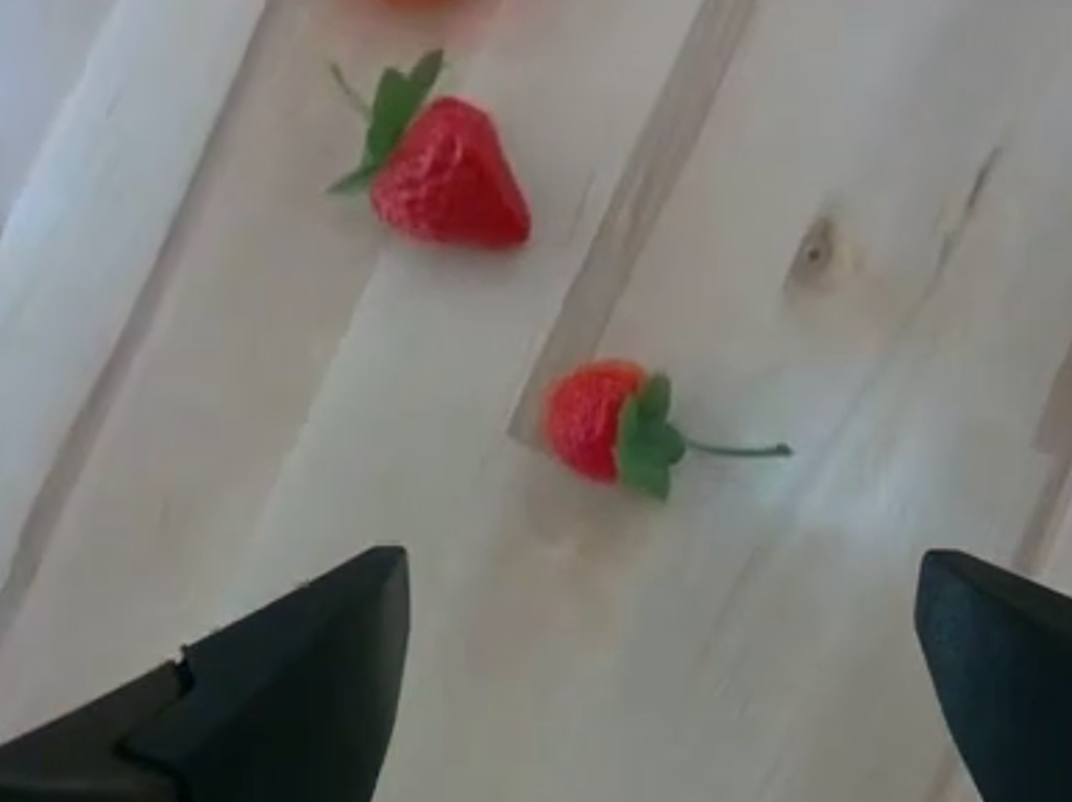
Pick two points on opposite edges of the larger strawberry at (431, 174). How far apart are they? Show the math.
Real size ≈ 3.9 cm
Edges: (430, 242), (435, 52)
Size in the image = √((435 - 430)² + (242 - 52)²) = 190 px
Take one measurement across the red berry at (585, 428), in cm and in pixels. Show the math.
Real size ≈ 2.4 cm
Edges: (574, 467), (605, 360)
Size in the image = √((605 - 574)² + (467 - 360)²) = 111 px
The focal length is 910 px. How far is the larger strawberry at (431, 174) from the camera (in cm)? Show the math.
Distance from the camera = focal length · real size / size in the image = 910 · 3.9 / 190 = 18.7 cm
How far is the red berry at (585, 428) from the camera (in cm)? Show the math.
Distance from the camera = focal length · real size / size in the image = 910 · 2.4 / 111 = 19.7 cm
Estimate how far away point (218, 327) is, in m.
0.21
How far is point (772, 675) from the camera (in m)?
0.20
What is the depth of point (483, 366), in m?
0.21
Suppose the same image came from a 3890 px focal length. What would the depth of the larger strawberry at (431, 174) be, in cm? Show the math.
Distance from the camera = focal length · real size / size in the image = 3890 · 3.9 / 190 = 79.8 cm
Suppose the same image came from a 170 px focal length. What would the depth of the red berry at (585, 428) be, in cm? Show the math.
Distance from the camera = focal length · real size / size in the image = 170 · 2.4 / 111 = 3.7 cm
